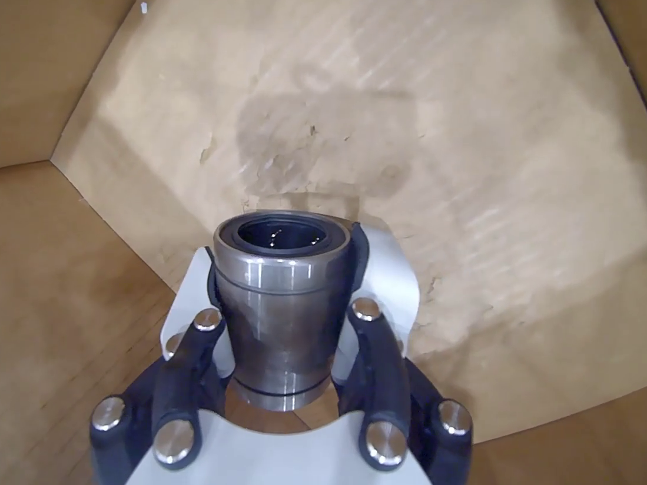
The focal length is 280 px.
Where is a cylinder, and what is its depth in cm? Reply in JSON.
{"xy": [282, 266], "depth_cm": 8.5}
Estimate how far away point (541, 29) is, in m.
0.080
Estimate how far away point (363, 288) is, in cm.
9.1
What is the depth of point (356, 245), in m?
0.102
